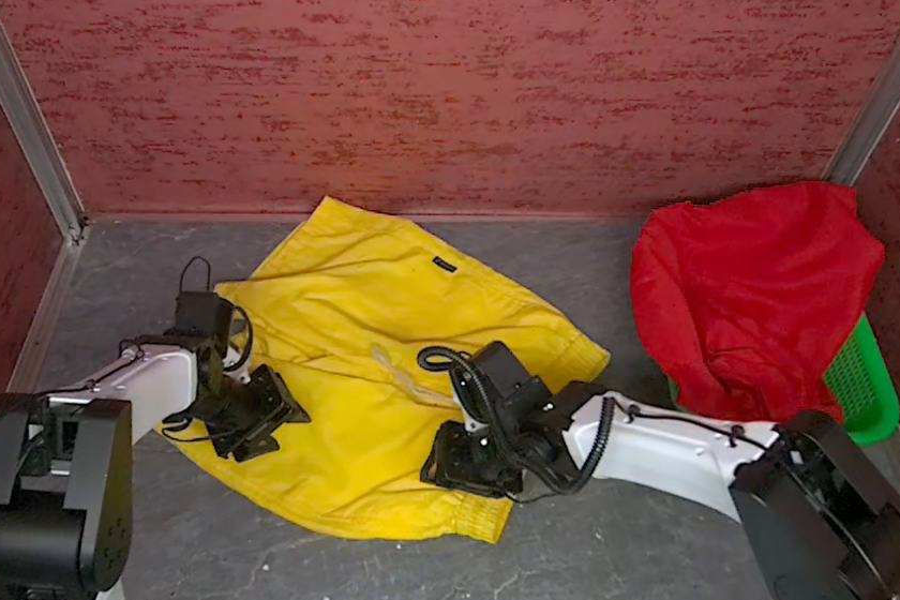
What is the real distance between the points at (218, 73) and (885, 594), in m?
0.945
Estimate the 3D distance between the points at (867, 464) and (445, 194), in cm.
81.4
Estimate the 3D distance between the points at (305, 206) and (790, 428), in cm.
86.7
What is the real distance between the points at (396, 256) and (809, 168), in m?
0.654
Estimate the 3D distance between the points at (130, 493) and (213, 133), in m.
0.713
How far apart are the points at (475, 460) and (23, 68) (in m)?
0.809
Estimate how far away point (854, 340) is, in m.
0.999
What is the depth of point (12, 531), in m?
0.497
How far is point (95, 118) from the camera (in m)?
1.123
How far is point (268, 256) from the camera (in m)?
1.185
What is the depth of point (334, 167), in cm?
119.7
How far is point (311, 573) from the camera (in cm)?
88.3
